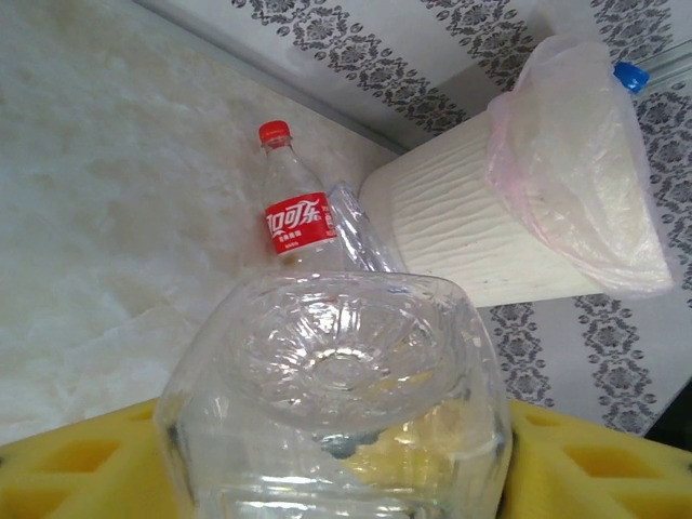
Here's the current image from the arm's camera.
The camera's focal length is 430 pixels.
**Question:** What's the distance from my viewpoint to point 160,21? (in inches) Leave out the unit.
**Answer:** 15.5

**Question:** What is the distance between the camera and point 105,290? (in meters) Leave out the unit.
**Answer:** 0.296

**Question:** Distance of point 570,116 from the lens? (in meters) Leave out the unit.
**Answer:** 0.363

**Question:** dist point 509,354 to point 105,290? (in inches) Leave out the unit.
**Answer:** 24.4

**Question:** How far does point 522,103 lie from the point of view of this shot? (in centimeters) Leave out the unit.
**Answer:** 39.8

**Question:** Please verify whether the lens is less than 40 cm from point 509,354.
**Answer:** no

